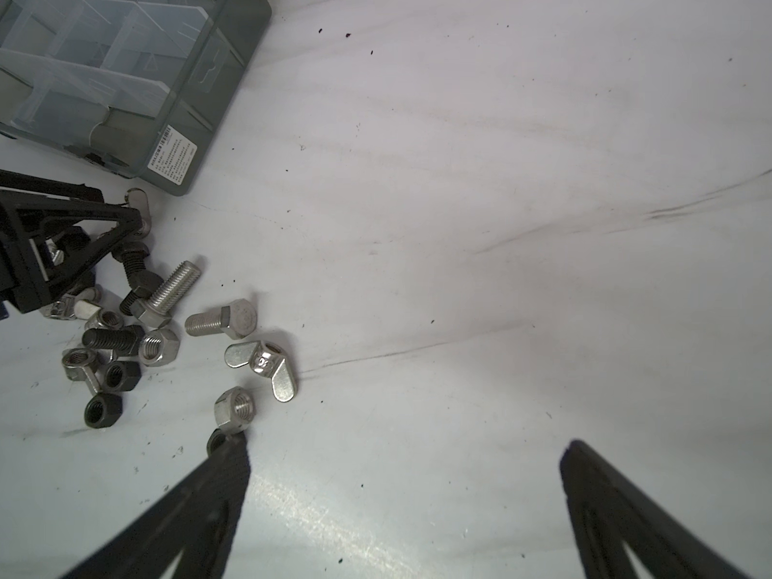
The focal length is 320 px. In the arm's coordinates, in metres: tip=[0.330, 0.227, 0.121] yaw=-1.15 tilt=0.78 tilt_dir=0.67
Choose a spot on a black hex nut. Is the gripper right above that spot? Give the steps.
Black hex nut: at (103, 408)
Spot straight below the gripper: (440, 417)
Gap right in the picture ≈ -0.257 m
Gap up in the picture ≈ 0.000 m
Picture right, in the arm's axes = (cos(yaw), sin(yaw)) = (cos(-1.15), sin(-1.15)) = (0.408, -0.913)
Picture up, in the arm's axes = (-sin(yaw), cos(yaw)) = (0.913, 0.408)
Move = gap right × picture right + gap up × picture up = -0.257 × (0.408, -0.913) + 0.000 × (0.913, 0.408) = (-0.105, 0.235) m
Goal = tip + move = (0.330, 0.227) + (-0.105, 0.235) = (0.225, 0.462) m
Length of the move = √((-0.105)² + 0.235²) = 0.257 m
Lined up (within 0.02 m)? 0.257 ≥ 0.02, so no
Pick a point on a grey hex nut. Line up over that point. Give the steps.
Grey hex nut: at (158, 351)
Spot straight below the gripper: (440, 417)
Gap right in the picture ≈ -0.214 m
Gap up in the picture ≈ 0.040 m
Picture right, in the arm's axes = (cos(yaw), sin(yaw)) = (cos(-1.15), sin(-1.15)) = (0.408, -0.913)
Picture up, in the arm's axes = (-sin(yaw), cos(yaw)) = (0.913, 0.408)
Move = gap right × picture right + gap up × picture up = -0.214 × (0.408, -0.913) + 0.040 × (0.913, 0.408) = (-0.051, 0.212) m
Goal = tip + move = (0.330, 0.227) + (-0.051, 0.212) = (0.279, 0.439) m
Length of the move = √((-0.051)² + 0.212²) = 0.218 m
Lined up to begin with (within 0.02 m)? 0.218 ≥ 0.02, so no
